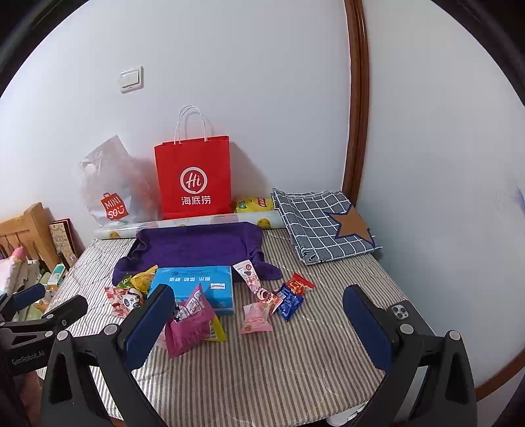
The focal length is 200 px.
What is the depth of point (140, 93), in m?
0.476
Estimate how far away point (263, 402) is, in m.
0.206
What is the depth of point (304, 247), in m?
0.486
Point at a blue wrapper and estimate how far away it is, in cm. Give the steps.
Pixel: (292, 301)
Opposite edges: (278, 311), (293, 292)
Apparent size = sqrt((293 - 278)^2 + (311 - 292)^2) = 24 px
Physical size: about 4.4 cm
Distance = focal length * physical size / apparent size = 200 * 4.4 / 24 = 36.7 cm
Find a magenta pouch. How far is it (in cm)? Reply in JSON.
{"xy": [188, 328], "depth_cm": 25.8}
